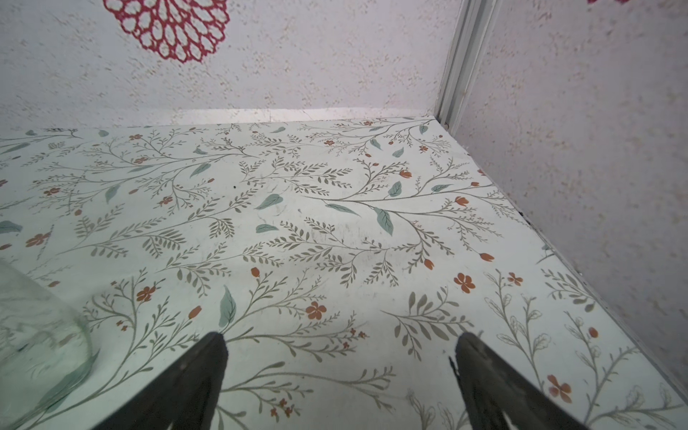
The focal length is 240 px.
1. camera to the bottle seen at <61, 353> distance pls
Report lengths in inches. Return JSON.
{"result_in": 6.4}
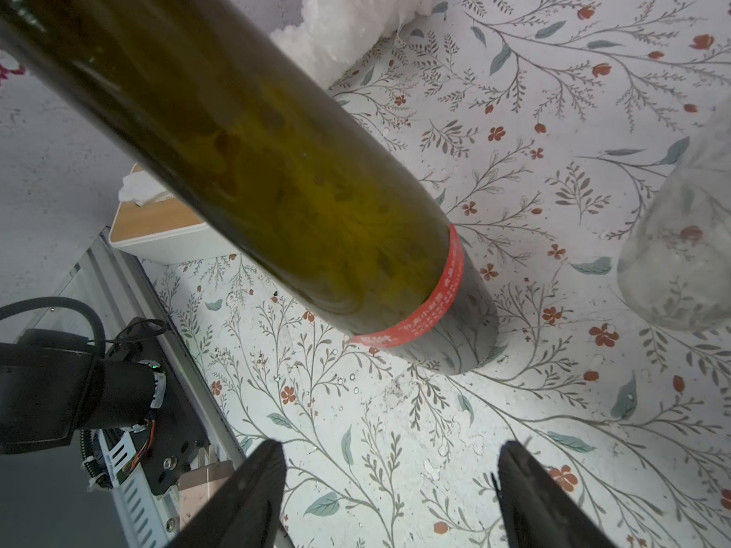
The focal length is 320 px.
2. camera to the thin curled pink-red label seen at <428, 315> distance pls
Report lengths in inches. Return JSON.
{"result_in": 5.8}
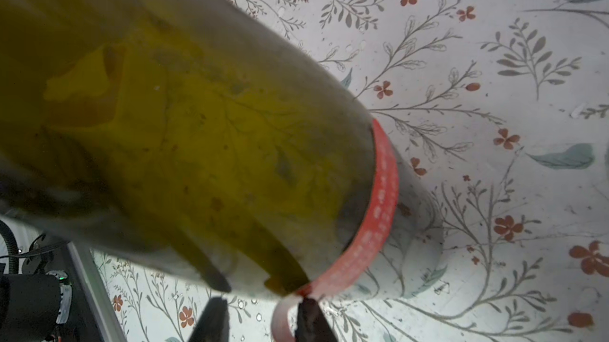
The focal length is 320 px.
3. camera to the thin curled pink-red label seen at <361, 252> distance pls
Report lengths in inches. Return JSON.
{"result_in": 3.8}
